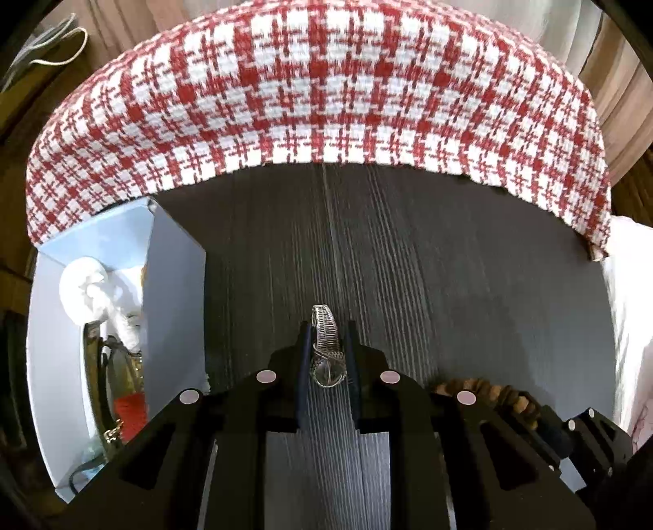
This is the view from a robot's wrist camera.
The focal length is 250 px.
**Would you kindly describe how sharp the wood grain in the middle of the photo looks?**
Fairly sharp and clear

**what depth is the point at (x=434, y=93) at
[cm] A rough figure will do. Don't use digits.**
thirteen centimetres

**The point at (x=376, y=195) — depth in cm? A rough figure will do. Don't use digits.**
seventeen centimetres

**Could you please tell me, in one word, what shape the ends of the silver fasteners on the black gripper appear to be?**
Round

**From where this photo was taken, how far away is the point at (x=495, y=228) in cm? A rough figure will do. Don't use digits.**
sixteen centimetres

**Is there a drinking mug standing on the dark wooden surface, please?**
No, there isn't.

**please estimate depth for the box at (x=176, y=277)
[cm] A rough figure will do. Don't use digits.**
twelve centimetres

